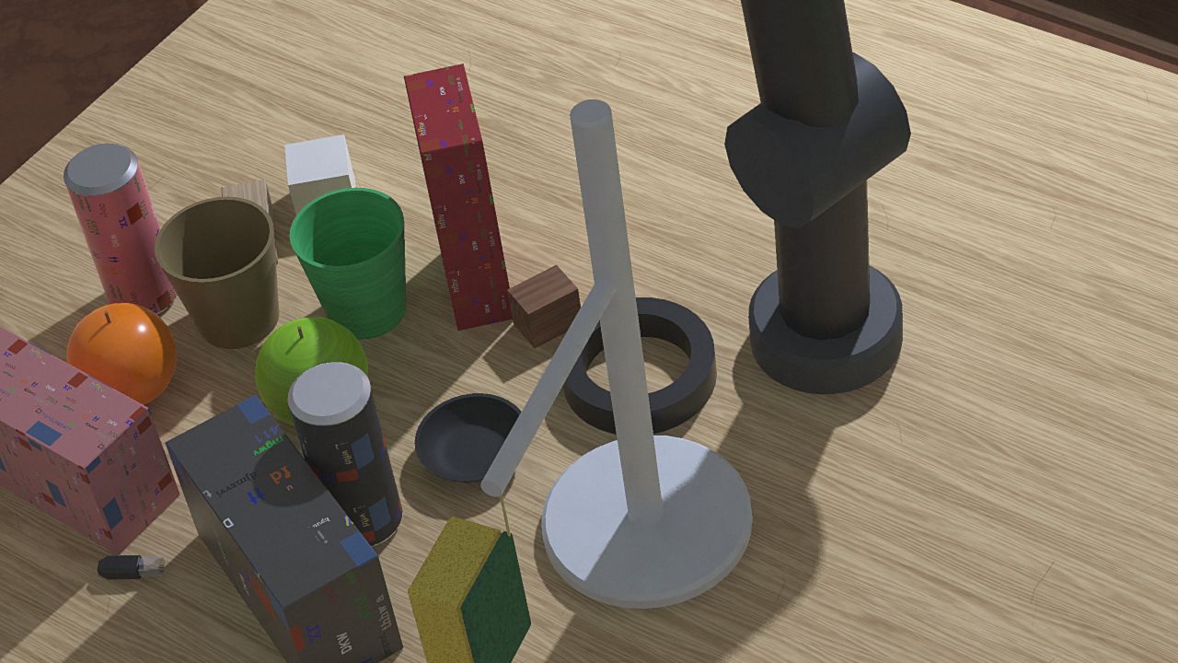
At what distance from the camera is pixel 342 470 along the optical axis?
1506 mm

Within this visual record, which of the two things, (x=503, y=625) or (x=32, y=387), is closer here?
(x=503, y=625)

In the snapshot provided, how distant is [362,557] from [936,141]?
596 millimetres

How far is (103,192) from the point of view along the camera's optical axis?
1643 mm

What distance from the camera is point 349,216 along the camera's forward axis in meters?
1.699

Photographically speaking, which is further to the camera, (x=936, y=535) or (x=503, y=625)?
(x=936, y=535)

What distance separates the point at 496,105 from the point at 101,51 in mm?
1572

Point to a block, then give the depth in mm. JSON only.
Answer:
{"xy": [544, 306], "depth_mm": 1656}

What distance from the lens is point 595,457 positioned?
5.201ft

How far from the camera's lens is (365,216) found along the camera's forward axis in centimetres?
169.8

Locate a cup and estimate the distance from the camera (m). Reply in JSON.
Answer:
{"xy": [219, 252], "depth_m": 1.723}

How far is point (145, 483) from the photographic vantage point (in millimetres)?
1582

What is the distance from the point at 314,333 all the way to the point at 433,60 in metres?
0.374

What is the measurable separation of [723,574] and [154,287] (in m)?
0.489

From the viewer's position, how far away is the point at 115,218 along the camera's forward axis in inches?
65.40

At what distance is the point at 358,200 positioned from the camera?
1.690 meters

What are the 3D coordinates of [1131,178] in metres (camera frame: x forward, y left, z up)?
(1.733, -0.398, 0.113)

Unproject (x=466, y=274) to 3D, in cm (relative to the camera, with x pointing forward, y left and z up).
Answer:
(165.9, 8.6, 4.0)

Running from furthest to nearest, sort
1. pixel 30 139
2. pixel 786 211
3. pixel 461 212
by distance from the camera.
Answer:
pixel 30 139, pixel 461 212, pixel 786 211
